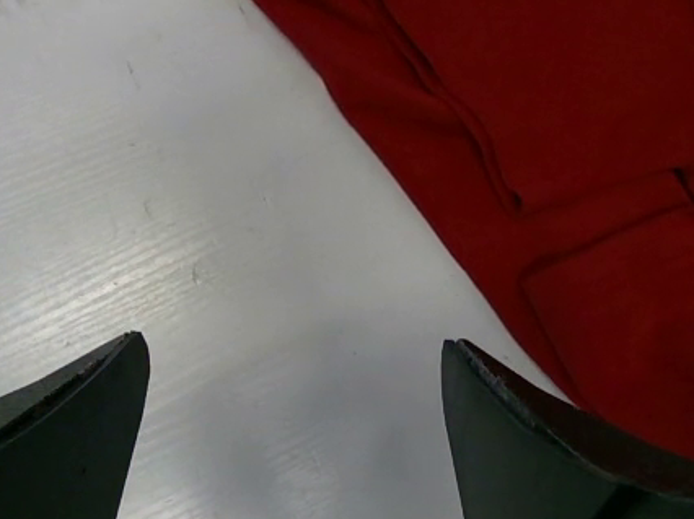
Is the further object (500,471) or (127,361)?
(127,361)

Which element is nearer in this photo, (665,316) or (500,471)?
(500,471)

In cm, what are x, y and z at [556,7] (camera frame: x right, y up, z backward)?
(11.0, 13.3, -34.2)

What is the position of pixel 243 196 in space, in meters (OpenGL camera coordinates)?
(-0.051, 0.031, -0.311)

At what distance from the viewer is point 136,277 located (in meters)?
0.30

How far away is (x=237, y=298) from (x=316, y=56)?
12.6 centimetres

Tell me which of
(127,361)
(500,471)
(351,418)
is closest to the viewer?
(500,471)

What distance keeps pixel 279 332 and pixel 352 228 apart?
6.3 centimetres

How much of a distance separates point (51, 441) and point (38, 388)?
0.043ft

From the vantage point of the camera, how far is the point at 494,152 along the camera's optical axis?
32.7cm

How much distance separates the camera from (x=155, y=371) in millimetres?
297

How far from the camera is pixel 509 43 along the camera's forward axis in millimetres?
332

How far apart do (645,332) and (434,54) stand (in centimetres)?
18.0

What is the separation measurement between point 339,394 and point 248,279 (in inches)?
2.84

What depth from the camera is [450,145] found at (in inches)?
12.72

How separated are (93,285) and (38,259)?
0.092 ft

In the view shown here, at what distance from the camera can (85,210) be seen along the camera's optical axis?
297 mm

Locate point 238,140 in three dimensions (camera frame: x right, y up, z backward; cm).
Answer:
(-5.4, 5.8, -31.3)

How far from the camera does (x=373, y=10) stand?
0.32 metres

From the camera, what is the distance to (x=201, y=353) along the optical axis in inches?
11.87

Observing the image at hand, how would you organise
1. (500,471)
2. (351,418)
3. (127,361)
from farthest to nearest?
(351,418) > (127,361) > (500,471)

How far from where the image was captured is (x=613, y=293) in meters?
0.34

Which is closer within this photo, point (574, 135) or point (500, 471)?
point (500, 471)
